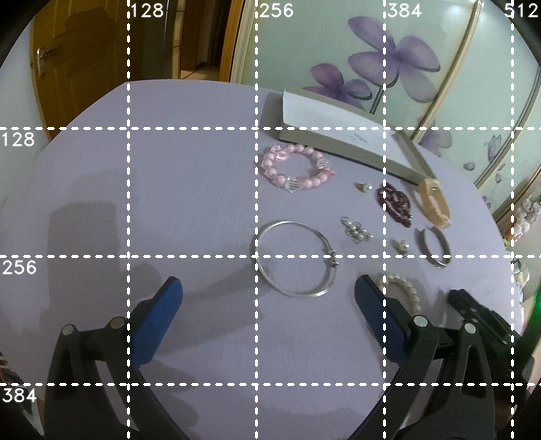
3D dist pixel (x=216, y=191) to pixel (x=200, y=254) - 6.7 cm
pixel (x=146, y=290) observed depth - 12.5 cm
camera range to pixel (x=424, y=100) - 58.1 cm
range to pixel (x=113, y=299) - 11.4 cm
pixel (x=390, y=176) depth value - 28.4 cm
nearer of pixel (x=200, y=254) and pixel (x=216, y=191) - pixel (x=200, y=254)
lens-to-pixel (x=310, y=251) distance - 17.5 cm
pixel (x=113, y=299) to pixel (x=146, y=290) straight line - 2.9 cm
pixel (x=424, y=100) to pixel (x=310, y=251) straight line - 91.4 cm
